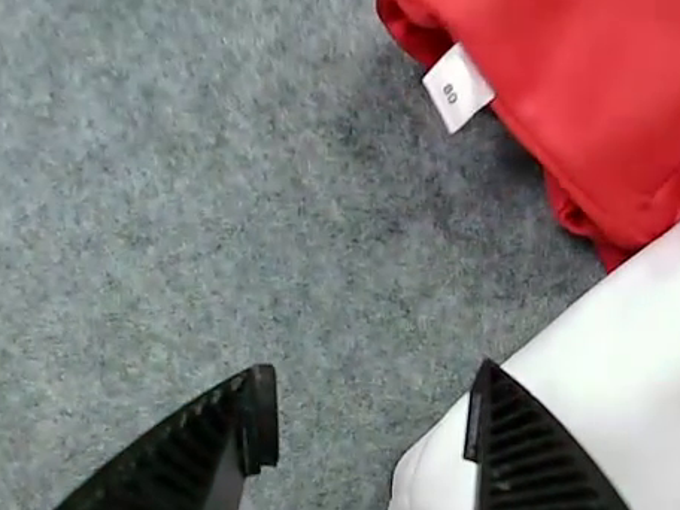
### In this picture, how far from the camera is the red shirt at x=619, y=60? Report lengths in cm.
18.8

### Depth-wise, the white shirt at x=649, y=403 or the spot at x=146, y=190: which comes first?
white shirt at x=649, y=403

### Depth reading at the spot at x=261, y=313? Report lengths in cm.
23.1

